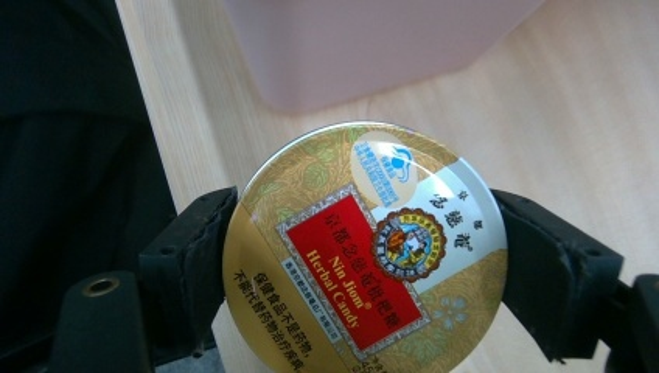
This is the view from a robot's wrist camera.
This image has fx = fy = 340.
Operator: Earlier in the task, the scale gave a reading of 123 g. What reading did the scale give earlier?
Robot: The scale gave a reading of 123 g.
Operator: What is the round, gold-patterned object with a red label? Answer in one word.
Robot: Tin
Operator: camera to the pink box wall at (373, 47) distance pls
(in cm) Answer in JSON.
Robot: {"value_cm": 15.6}
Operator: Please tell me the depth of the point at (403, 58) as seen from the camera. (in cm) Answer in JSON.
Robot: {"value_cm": 17.8}
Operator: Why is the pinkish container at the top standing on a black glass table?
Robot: It isn't on black glass; the surface beneath it is light and looks like wood.
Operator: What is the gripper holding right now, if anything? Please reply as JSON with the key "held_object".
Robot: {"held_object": "round candy tin"}
